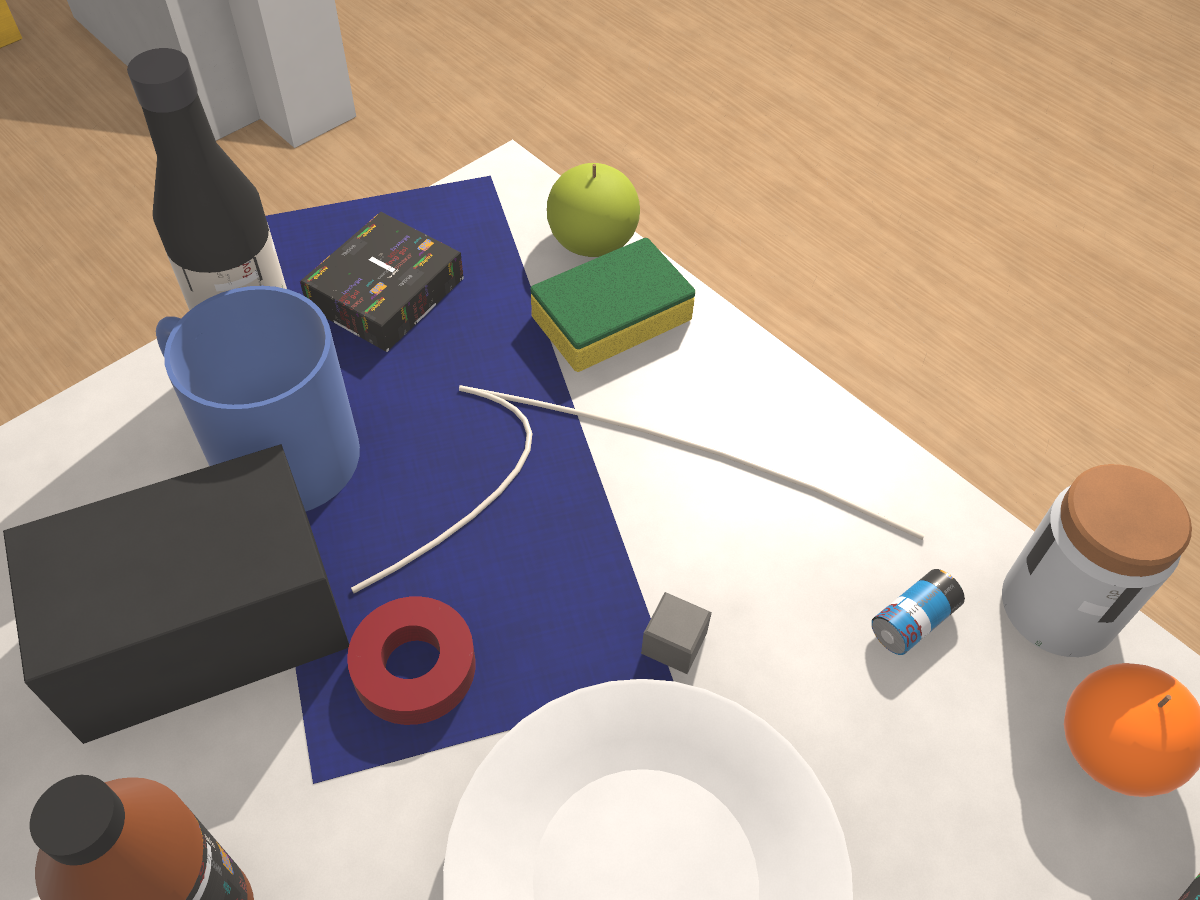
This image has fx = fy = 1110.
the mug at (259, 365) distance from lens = 0.692 m.
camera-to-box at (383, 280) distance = 0.757 m.
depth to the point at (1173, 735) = 0.546 m.
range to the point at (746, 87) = 1.971 m.
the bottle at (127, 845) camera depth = 0.428 m.
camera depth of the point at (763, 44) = 2.047 m.
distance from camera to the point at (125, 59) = 1.945 m.
